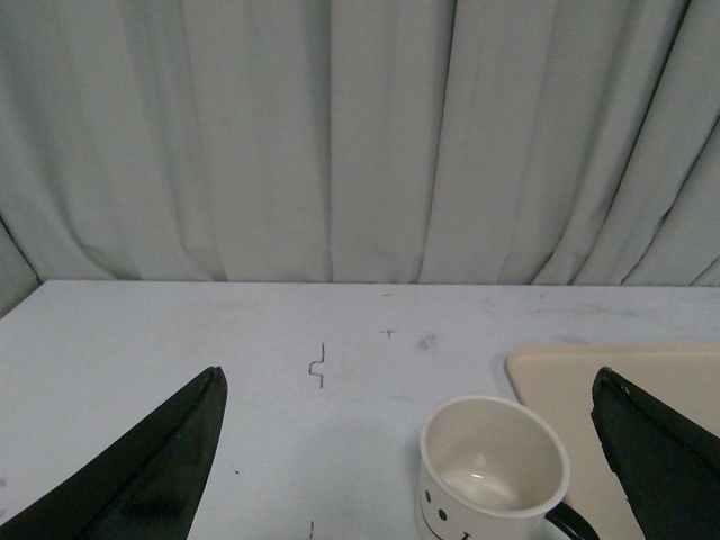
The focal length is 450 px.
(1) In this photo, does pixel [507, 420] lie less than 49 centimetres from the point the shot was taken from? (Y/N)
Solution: Y
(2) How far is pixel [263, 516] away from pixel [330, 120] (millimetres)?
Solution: 385 millimetres
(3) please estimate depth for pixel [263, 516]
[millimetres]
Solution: 336 millimetres
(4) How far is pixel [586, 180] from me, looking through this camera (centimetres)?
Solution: 52.6 centimetres
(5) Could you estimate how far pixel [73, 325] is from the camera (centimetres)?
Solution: 54.2 centimetres
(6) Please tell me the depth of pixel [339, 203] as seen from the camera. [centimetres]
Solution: 53.9 centimetres
